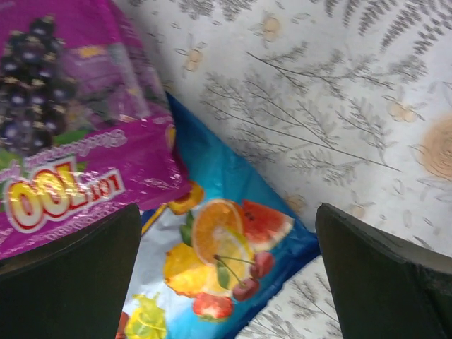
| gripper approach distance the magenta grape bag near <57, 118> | 5 cm |
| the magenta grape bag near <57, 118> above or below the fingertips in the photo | above |
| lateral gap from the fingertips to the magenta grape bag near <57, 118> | left: 9 cm |
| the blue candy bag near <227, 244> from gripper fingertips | 7 cm |
